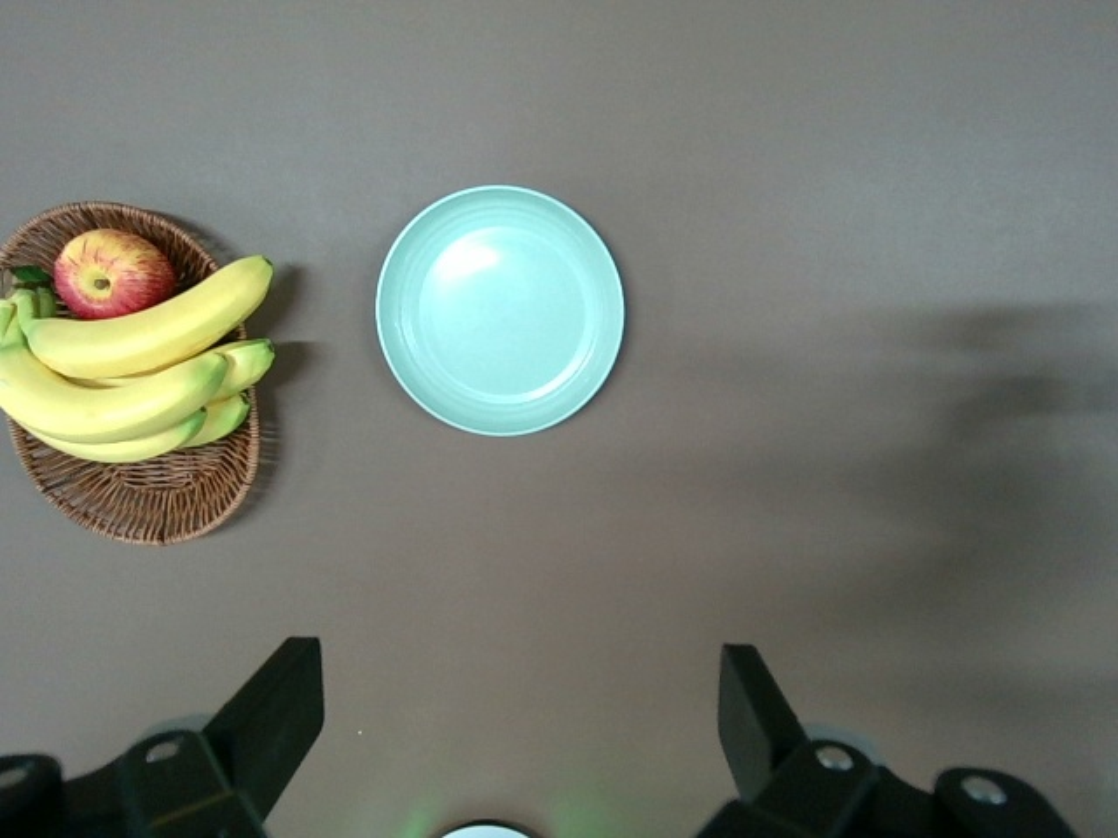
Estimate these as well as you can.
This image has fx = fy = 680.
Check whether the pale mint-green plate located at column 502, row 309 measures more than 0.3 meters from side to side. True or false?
False.

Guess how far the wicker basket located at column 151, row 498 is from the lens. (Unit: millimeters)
588

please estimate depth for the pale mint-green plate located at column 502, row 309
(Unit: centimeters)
55.8

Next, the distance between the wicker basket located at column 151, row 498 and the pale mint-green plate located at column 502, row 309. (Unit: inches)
13.8

